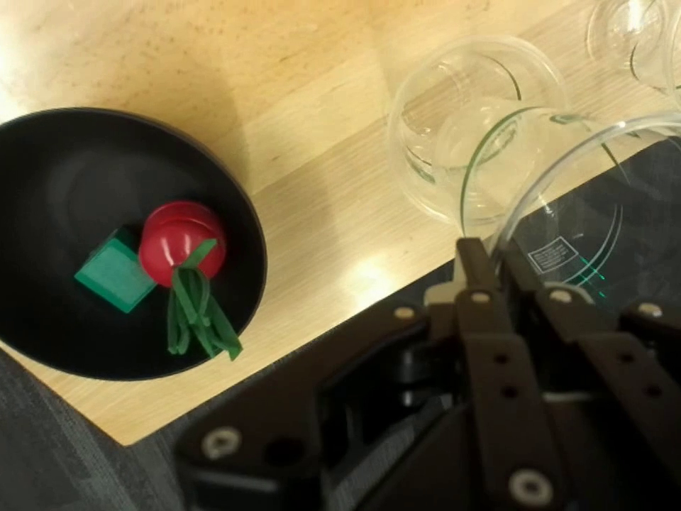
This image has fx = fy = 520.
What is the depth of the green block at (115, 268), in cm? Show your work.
True span ≈ 4.3 cm
Opposite edges: (96, 249), (143, 297)
Apparent span = √((143 - 96)² + (297 - 249)²) = 67 px
Depth = focal length · true span / apparent span = 520 · 4.3 / 67 = 33.4 cm
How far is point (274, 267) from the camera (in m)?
0.39
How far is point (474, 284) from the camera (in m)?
0.13
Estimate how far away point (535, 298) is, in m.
0.13
